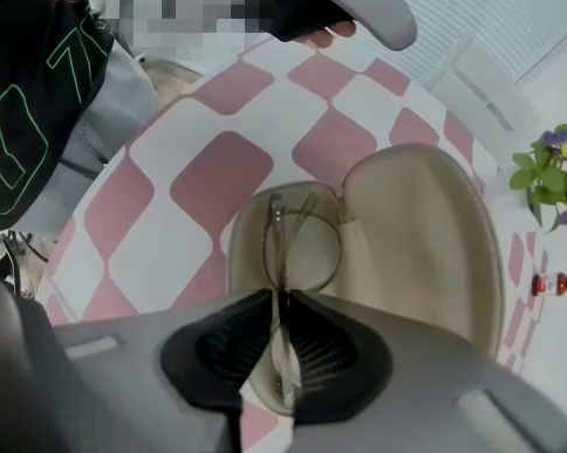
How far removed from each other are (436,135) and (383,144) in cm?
10.0

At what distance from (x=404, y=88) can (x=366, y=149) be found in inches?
5.85

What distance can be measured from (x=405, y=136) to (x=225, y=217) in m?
0.21

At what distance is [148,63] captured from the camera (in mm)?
888

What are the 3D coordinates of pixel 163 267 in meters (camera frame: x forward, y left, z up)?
(0.126, 0.095, -0.035)

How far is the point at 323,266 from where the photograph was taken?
14.4 cm

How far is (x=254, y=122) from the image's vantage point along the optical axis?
14.9cm

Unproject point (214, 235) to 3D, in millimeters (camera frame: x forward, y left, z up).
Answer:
(133, 53, -8)

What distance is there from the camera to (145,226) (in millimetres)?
128

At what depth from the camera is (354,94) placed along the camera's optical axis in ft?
0.54

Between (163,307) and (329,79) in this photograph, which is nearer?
(163,307)

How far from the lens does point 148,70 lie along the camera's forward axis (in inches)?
34.67

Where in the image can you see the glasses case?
[425,237]

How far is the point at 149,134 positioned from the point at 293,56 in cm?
19.8

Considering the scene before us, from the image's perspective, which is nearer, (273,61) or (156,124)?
(156,124)

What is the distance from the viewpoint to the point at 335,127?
0.510 feet

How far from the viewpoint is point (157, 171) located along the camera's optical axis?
134 millimetres
